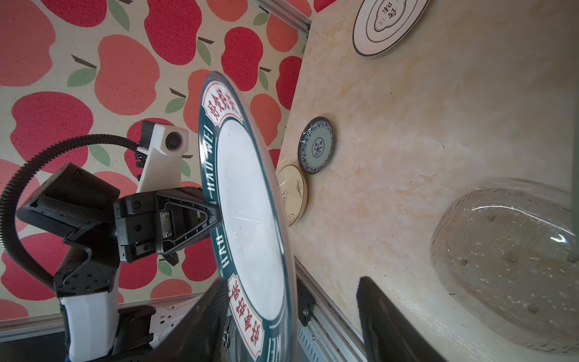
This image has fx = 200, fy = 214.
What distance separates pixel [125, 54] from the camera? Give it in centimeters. 53.4 cm
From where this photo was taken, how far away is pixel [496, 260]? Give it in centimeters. 24.6 cm
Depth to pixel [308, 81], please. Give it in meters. 0.665 m
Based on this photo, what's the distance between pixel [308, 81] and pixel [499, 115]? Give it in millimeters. 502 mm
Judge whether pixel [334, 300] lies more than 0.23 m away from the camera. yes
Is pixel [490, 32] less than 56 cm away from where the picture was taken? yes
